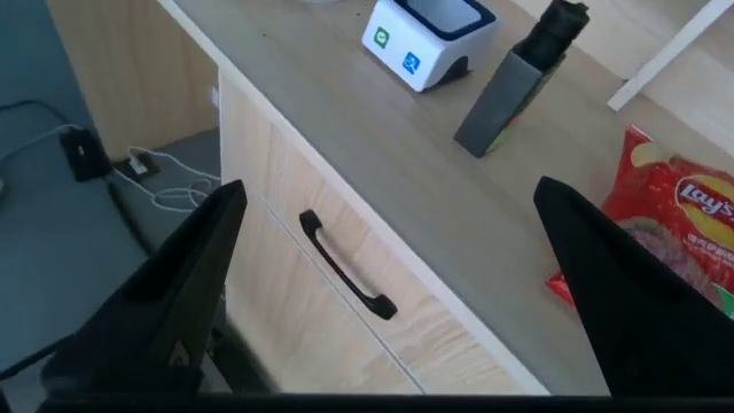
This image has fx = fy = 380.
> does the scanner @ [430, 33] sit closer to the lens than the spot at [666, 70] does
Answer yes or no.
Yes.
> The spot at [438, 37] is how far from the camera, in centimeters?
36.1 cm.
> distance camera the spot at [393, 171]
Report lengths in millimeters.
328 mm.
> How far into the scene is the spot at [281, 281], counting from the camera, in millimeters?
568 mm.
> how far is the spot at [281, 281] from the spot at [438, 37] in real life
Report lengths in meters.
0.398 m.
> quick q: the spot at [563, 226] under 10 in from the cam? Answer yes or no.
Yes.
